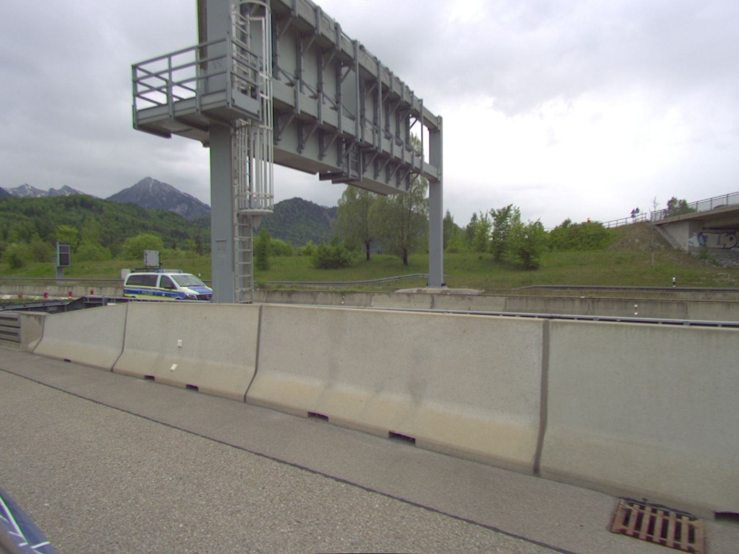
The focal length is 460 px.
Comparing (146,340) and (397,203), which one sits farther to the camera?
(397,203)

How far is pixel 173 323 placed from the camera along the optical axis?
22.6 feet

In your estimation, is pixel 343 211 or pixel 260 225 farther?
pixel 343 211

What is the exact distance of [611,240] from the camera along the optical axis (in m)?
58.8

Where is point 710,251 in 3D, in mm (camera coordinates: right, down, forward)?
(38340, -2805, 51899)

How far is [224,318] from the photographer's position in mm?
6149

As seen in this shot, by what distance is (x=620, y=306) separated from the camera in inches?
760

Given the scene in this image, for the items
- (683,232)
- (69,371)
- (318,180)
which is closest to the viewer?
(69,371)

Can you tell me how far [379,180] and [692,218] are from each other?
4848cm

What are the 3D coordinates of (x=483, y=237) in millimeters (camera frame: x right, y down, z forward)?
(15477, -5294, 62442)

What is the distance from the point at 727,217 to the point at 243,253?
182 feet

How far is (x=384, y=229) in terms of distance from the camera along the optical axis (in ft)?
168

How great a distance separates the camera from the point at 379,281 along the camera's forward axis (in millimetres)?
42088

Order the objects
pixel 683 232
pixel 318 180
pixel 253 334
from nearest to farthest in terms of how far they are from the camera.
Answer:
pixel 253 334
pixel 318 180
pixel 683 232

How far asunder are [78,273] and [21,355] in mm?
72000

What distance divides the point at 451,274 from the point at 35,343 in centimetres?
4157

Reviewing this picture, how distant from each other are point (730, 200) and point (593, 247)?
49.5 feet

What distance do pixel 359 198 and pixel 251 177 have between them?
154 feet

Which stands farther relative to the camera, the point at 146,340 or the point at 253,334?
the point at 146,340

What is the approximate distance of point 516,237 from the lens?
5122 cm

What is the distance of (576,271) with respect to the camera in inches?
1701

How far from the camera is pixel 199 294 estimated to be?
21.1 meters

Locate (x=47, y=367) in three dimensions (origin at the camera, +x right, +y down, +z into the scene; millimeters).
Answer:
(-5745, 1567, 8203)
